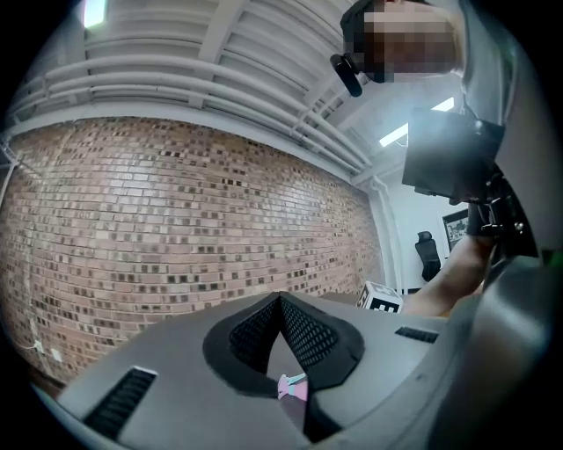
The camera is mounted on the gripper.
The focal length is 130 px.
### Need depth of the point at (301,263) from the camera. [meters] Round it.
I'd estimate 1.20 meters.

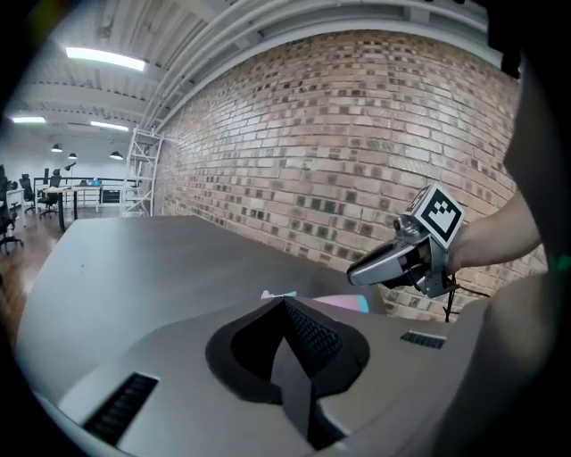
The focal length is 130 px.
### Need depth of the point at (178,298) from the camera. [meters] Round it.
I'd estimate 0.21 meters.

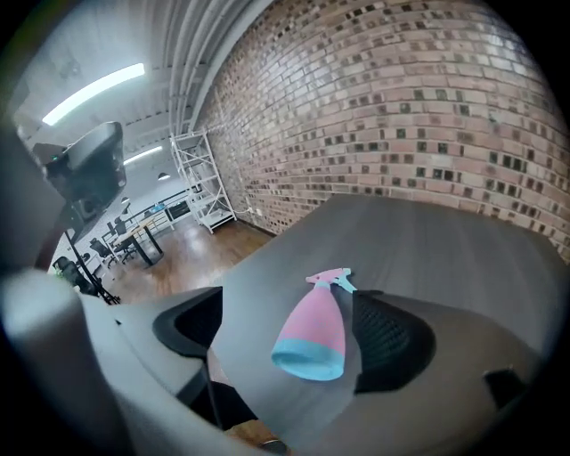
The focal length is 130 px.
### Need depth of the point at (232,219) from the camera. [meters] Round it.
I'd estimate 2.90 meters.

